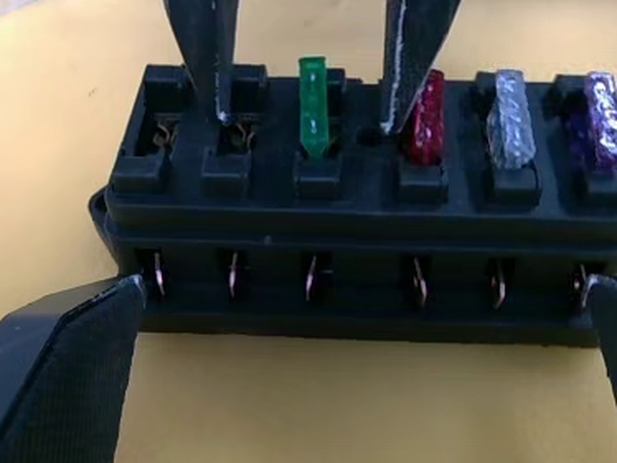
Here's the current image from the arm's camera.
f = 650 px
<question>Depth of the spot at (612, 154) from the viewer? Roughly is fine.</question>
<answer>roughly 0.11 meters</answer>
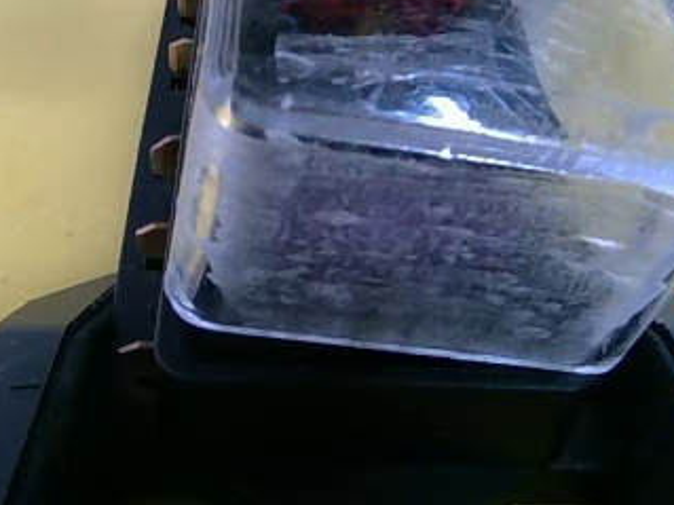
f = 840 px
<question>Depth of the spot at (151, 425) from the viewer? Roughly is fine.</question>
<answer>roughly 0.07 meters</answer>
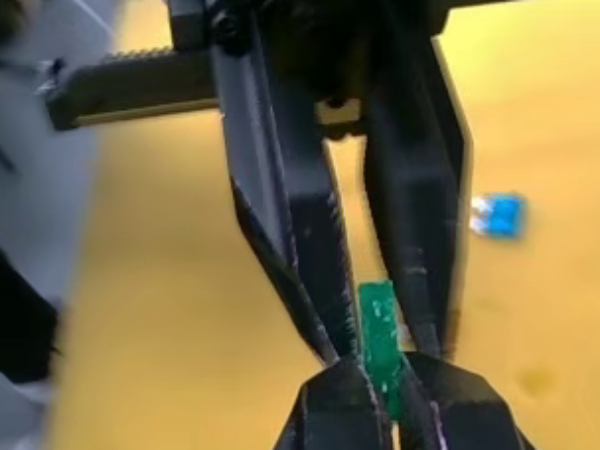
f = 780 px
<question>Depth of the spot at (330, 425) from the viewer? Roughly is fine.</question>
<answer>roughly 0.07 meters</answer>
